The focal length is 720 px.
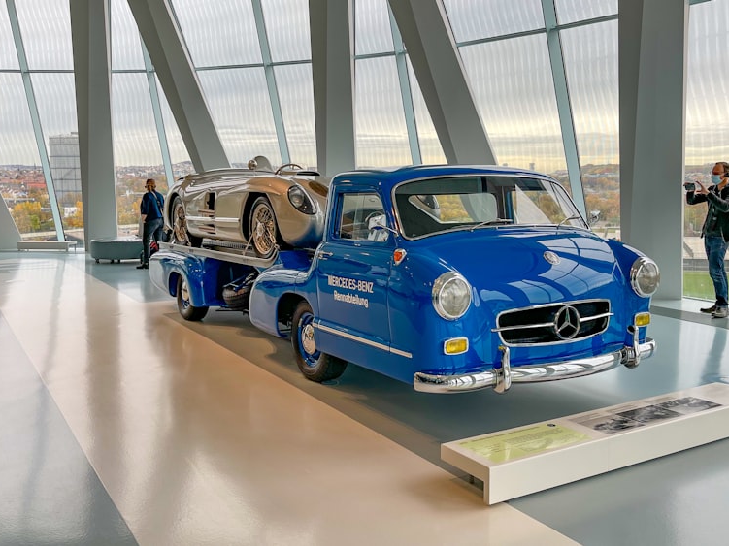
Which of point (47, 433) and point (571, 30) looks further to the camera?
point (571, 30)

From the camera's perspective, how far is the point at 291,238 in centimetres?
670

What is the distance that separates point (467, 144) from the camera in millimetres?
11347

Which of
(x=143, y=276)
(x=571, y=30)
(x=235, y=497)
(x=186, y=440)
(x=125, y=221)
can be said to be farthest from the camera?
(x=125, y=221)

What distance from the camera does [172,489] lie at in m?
3.74

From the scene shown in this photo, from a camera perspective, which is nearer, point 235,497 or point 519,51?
point 235,497

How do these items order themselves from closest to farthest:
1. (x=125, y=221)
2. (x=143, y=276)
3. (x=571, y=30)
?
(x=571, y=30) < (x=143, y=276) < (x=125, y=221)

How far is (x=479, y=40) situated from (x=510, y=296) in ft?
27.9

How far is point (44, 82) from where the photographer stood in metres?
17.3

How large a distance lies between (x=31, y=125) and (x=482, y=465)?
1702 centimetres

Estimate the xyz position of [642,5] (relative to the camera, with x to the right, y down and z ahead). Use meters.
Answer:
(3.21, -3.09, 8.33)

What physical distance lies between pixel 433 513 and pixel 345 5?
9991 mm

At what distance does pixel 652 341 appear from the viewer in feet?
16.0

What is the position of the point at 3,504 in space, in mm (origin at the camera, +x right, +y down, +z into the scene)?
(-1783, 1146, 3557)

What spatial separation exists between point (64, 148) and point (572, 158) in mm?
12578

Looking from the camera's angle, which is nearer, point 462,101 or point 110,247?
point 462,101

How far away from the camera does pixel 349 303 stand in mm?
4980

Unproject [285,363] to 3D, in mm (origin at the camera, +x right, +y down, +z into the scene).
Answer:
(-699, 803, 6413)

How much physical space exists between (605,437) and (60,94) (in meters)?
17.0

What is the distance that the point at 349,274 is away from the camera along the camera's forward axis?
197 inches

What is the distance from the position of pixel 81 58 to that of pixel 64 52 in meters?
2.57

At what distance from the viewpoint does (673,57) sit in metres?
8.46

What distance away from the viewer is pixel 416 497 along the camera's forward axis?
3.64 meters
